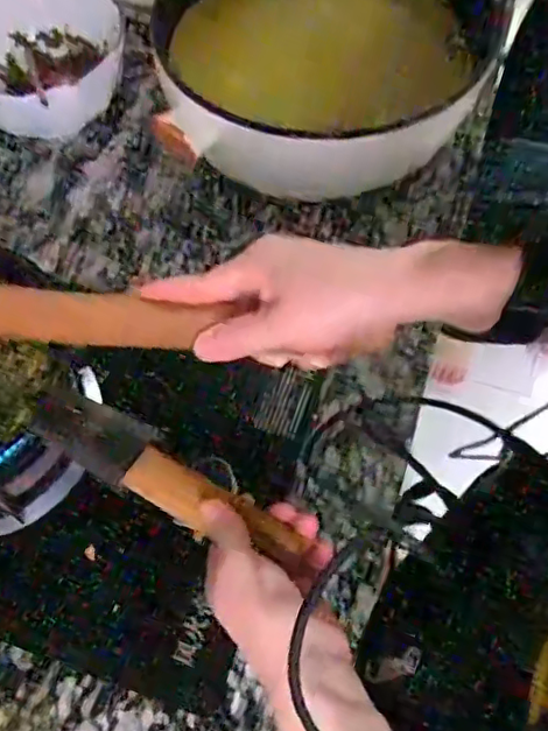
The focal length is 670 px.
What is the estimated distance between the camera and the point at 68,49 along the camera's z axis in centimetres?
81.0

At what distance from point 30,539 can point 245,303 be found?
28.4 centimetres

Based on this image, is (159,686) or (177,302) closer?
(177,302)

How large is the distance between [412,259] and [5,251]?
453 mm

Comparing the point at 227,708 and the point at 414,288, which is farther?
the point at 227,708

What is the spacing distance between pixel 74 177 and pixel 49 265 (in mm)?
119

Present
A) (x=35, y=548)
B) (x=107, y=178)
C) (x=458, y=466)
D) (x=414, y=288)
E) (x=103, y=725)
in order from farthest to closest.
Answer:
(x=107, y=178) → (x=458, y=466) → (x=35, y=548) → (x=103, y=725) → (x=414, y=288)

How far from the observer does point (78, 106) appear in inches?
29.65

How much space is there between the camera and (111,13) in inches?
31.14

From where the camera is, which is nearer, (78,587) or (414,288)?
(414,288)

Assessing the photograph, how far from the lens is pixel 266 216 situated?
724 mm

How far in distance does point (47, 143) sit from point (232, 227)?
23.2 centimetres

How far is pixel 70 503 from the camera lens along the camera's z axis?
0.519 metres

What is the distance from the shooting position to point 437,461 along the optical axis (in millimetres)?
658

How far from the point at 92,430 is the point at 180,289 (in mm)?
180

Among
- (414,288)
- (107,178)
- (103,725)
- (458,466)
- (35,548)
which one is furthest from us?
(107,178)

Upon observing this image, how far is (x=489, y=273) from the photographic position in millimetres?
355

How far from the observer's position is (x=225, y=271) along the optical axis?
15.32 inches

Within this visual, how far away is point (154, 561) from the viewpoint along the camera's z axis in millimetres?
510

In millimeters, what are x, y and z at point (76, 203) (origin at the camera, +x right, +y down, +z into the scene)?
(-214, -174, 723)

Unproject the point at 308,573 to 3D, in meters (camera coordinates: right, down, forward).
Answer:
(0.020, 0.123, 0.388)

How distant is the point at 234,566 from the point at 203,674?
176mm

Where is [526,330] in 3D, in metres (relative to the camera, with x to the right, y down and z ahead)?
(0.132, -0.017, 0.367)
